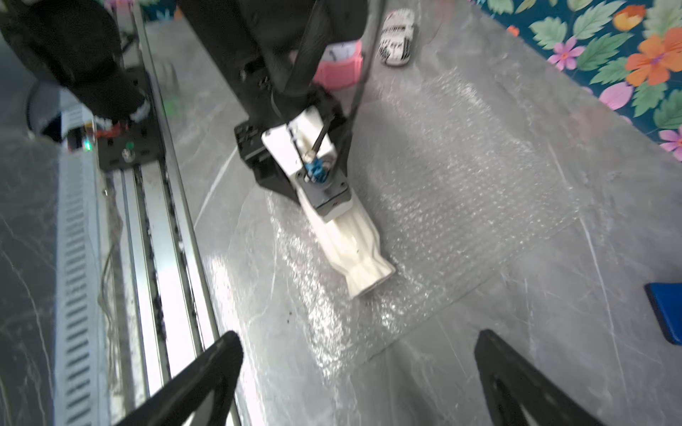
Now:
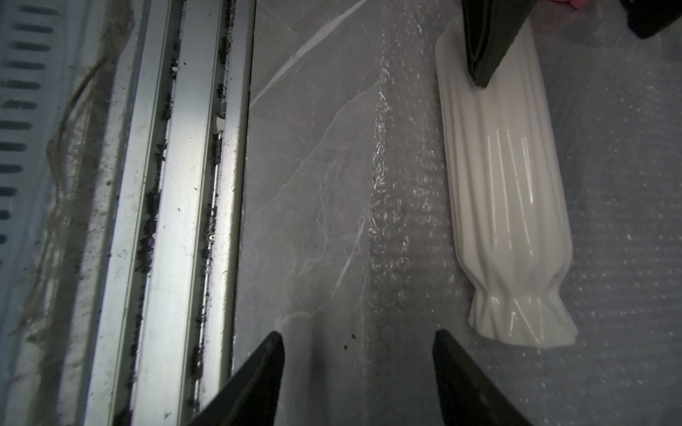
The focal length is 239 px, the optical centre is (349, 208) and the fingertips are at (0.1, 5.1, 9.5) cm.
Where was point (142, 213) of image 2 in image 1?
[153, 310]
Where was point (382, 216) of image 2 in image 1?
[286, 247]
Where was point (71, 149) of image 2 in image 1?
[109, 295]
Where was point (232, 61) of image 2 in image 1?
[177, 212]
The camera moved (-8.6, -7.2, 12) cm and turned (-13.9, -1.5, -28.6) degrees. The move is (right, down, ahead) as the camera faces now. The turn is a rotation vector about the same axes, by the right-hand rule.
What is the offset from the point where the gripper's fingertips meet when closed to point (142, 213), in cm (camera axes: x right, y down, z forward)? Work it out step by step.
In image 1: (153, 310)
Lens distortion: small, but non-square pixels can throw off triangulation
Depth by eye ≈ 13.6 cm
Right of the camera = (x - centre x) · depth / focal length = (142 - 349) · 13.6 / 239 = -11.8 cm
Down from the camera = (y - centre y) · depth / focal length = (213 - 208) · 13.6 / 239 = 0.3 cm
From the fingertips = (right, down, depth) - fingertips = (-11.8, 0.3, 13.6) - (0.1, 5.1, 9.5) = (-11.9, -4.8, 4.1) cm
Between the fingers? no
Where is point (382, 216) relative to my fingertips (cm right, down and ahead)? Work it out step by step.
In image 1: (286, 247)
Lens distortion: small
Corrected for the turn = (286, 247) rotated by (13.9, 1.5, 28.6) degrees = (295, 158)
Parallax in x = 295 - 382 = -87 px
Pixels from centre = 295 - 349 = -54 px
Depth = (focal length · move right - pixels from centre · move ahead) / parallax = (239 · (-8.6) - (-54) · 12) / (-87) = (-2055.4 - (-648)) / (-87) = -1407.4 / (-87) = 16.2 cm
Right of the camera = (x - centre x) · depth / focal length = (382 - 349) · 16.2 / 239 = 2.2 cm
Down from the camera = (y - centre y) · depth / focal length = (216 - 208) · 16.2 / 239 = 0.5 cm
From the fingertips = (right, down, depth) - fingertips = (2.2, 0.5, 16.2) - (0.1, 5.1, 9.5) = (2.1, -4.6, 6.7) cm
Between the fingers? no
